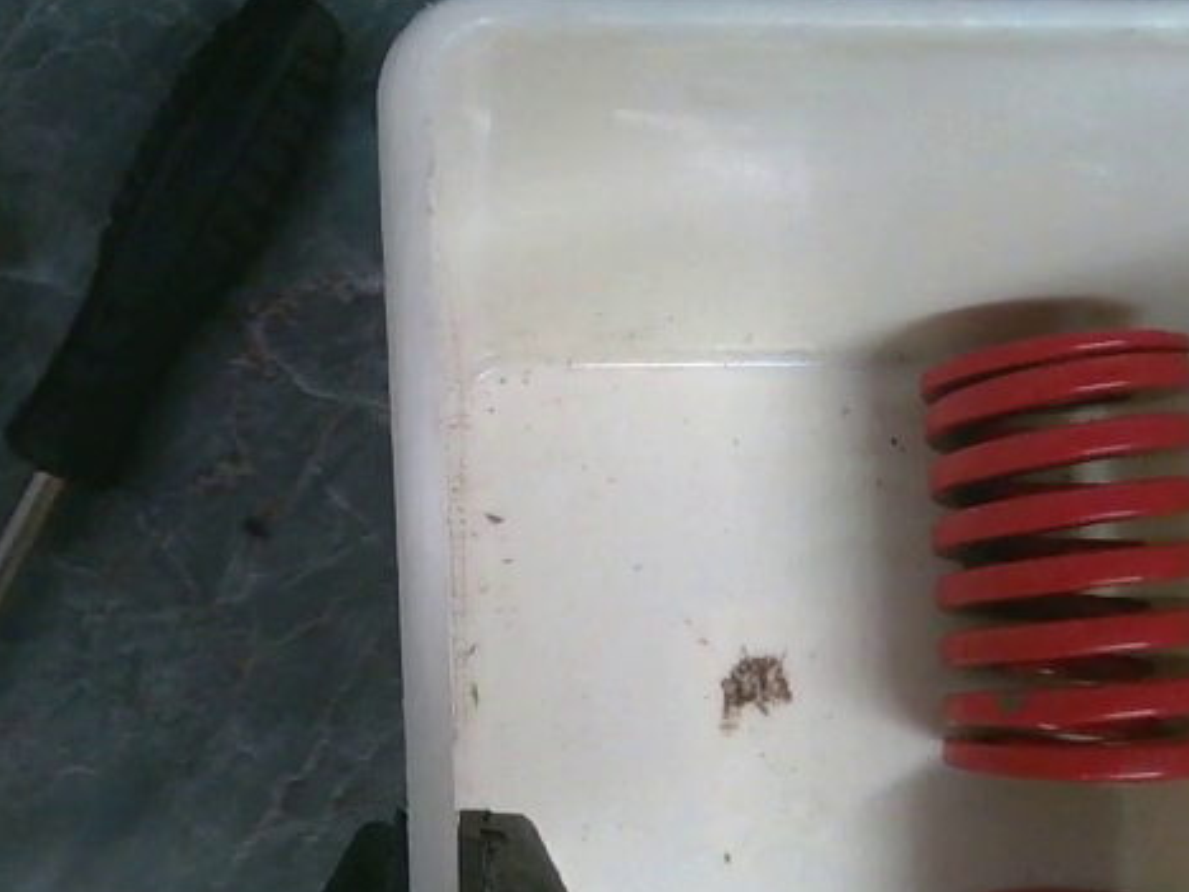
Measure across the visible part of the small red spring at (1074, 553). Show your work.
True size ≈ 5.6 cm
Edge pixels: (1061, 336), (1089, 777)
Size in pixels = sqrt((1089 - 1061)^2 + (777 - 336)^2) = 442 px
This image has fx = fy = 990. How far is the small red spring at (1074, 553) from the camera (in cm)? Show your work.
Distance = focal length * true size / size in pixels = 990 * 5.6 / 442 = 12.5 cm
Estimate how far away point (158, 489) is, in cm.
14.4
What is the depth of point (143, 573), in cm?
14.3
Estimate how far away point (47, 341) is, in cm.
14.5
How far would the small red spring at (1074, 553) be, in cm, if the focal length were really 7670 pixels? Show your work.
Distance = focal length * true size / size in pixels = 7670 * 5.6 / 442 = 97.2 cm
